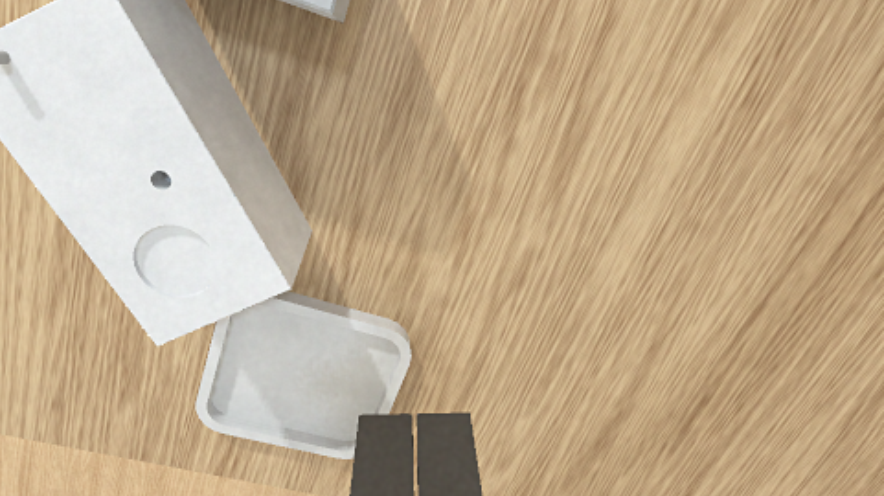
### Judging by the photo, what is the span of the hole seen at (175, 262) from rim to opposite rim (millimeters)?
36

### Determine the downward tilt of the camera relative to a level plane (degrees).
66

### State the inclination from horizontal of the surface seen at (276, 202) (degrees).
90

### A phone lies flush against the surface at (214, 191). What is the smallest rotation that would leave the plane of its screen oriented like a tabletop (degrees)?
0

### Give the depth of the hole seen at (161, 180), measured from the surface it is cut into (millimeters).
12

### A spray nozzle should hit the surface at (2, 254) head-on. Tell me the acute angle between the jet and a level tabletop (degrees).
90

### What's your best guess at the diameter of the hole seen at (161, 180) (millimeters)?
8

